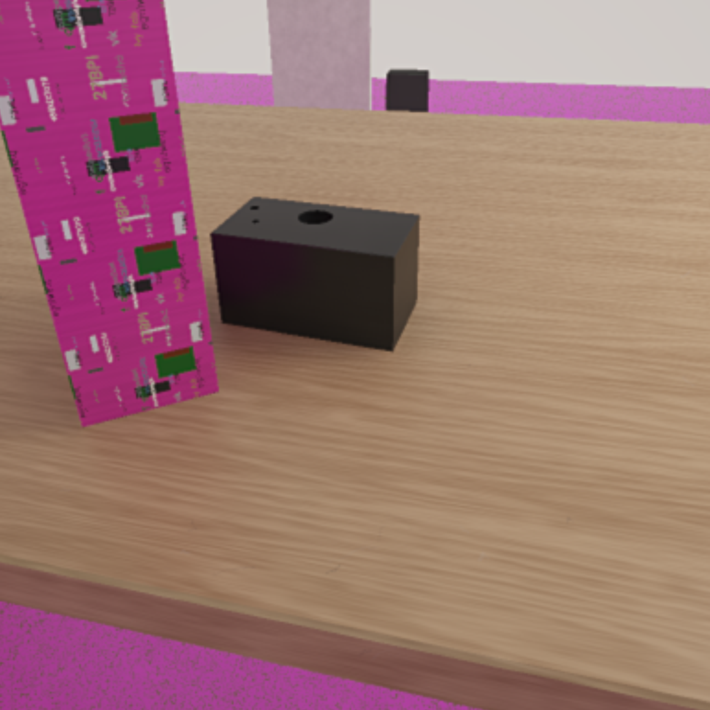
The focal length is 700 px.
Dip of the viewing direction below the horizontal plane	35 degrees
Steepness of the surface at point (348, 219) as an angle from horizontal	0 degrees
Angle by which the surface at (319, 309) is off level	90 degrees
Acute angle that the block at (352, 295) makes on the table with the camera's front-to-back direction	72 degrees
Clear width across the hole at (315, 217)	2.1 cm
